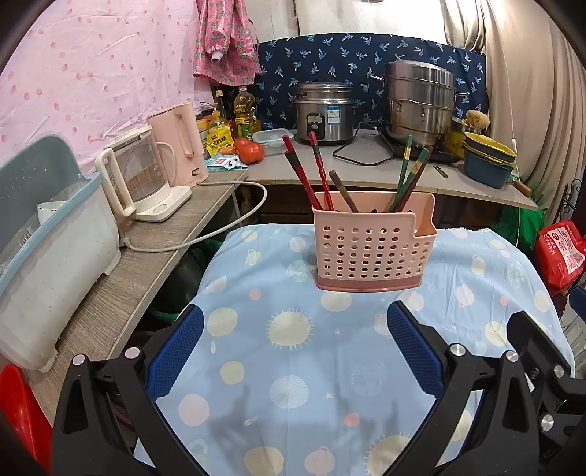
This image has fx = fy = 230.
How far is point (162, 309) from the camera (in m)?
0.551
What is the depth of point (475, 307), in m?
0.276
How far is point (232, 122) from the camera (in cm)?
91.9
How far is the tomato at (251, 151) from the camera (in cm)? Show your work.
True size ≈ 8.8 cm
Opposite edges: (238, 155), (263, 149)
Apparent size = √((263 - 238)² + (155 - 149)²) = 26 px
Depth = focal length · true size / apparent size = 230 · 8.8 / 26 = 77.8 cm
